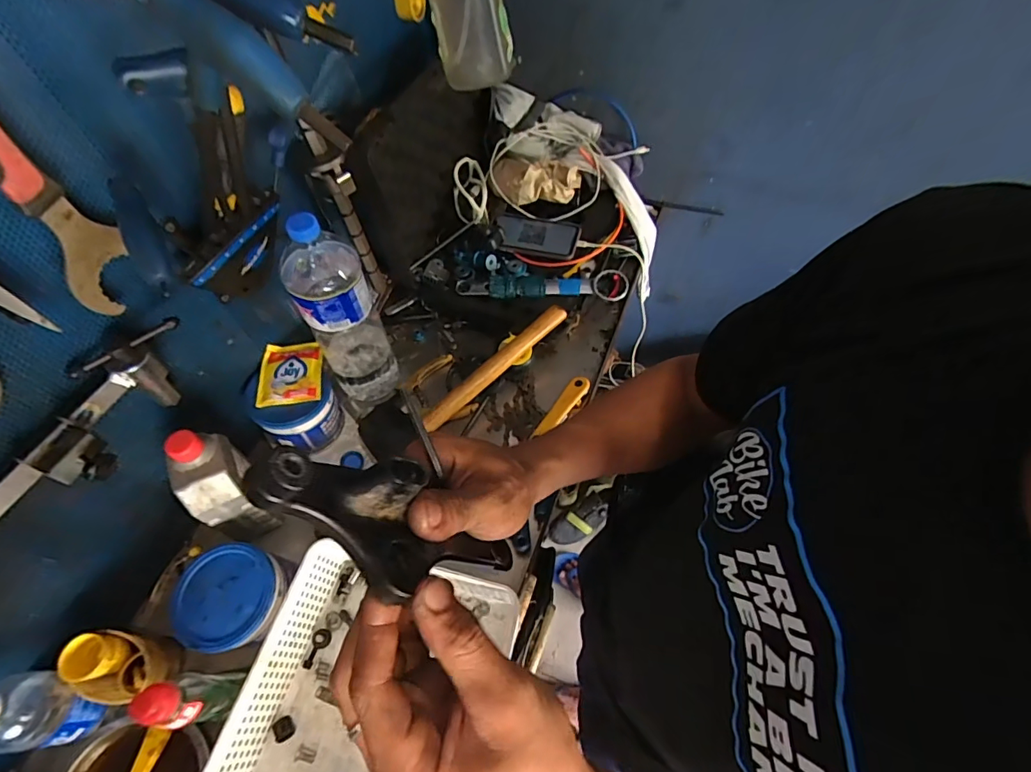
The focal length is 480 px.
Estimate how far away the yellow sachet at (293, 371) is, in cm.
64.0
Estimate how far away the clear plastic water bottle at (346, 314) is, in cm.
61.7
